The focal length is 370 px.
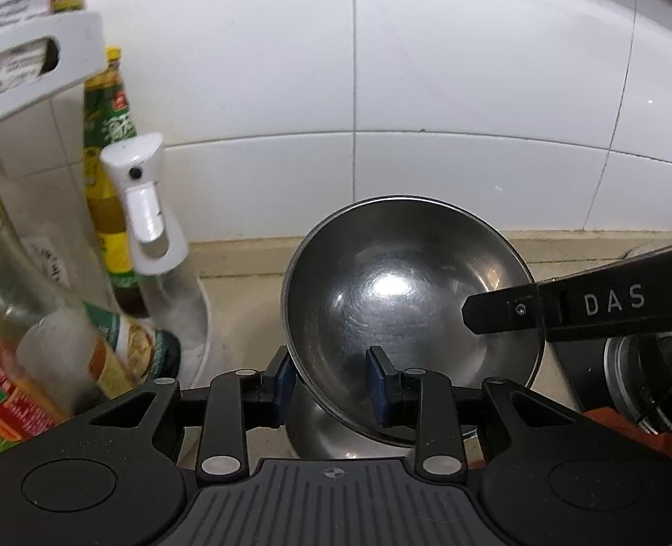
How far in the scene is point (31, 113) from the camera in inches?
11.56

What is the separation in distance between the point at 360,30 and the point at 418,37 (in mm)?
54

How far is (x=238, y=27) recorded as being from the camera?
279 mm

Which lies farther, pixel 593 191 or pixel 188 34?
pixel 593 191

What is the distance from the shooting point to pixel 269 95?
1.069 feet

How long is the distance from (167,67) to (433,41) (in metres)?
0.25

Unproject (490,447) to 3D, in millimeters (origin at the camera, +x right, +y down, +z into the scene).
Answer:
(37, 43, 79)

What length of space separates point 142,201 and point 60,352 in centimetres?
11.2

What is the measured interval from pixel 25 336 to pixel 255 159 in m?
0.28

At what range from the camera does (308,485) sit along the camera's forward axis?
0.184 feet

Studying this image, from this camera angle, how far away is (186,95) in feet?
1.03

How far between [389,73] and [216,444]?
1.117ft

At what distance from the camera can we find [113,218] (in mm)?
285

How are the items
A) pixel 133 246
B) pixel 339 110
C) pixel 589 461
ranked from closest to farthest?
1. pixel 589 461
2. pixel 133 246
3. pixel 339 110

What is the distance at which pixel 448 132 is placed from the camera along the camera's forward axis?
14.01 inches

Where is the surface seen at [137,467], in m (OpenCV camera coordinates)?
(-0.036, 0.036, 0.055)

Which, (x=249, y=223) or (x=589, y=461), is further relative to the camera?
(x=249, y=223)

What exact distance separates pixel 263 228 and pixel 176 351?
18.5 cm

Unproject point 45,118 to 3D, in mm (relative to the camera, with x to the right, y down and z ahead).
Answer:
(-336, -175, 307)

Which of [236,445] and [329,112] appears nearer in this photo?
[236,445]

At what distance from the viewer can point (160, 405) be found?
0.259 ft

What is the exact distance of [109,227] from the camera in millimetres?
290

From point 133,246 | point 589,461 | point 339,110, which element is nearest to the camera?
point 589,461
